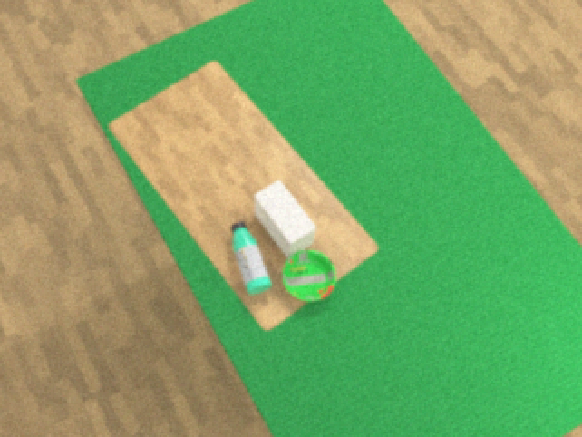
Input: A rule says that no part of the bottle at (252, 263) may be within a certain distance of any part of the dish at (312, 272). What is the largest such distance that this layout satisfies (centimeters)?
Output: 2.2 centimetres.
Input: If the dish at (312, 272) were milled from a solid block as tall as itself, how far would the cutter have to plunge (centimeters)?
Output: 1.9 centimetres.
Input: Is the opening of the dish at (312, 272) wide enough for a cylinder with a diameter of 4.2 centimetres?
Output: Yes.
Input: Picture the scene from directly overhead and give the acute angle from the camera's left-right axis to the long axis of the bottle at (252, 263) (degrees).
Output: 71°.
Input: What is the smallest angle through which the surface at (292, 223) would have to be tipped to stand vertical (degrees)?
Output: 89°.
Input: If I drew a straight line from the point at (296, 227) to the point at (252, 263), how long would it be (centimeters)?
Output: 10.2 centimetres.
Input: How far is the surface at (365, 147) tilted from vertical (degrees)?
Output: 90°.
